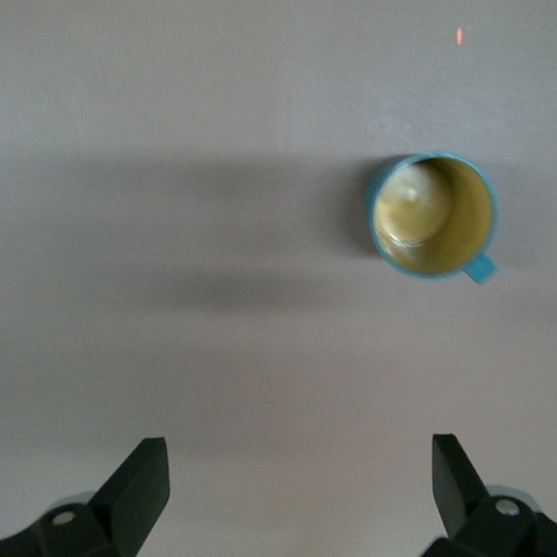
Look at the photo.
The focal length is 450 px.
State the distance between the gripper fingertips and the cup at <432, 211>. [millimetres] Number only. 265
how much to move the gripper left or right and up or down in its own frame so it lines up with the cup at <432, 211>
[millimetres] 99 right / 92 up
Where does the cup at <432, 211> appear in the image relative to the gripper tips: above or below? above
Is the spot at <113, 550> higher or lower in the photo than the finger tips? lower
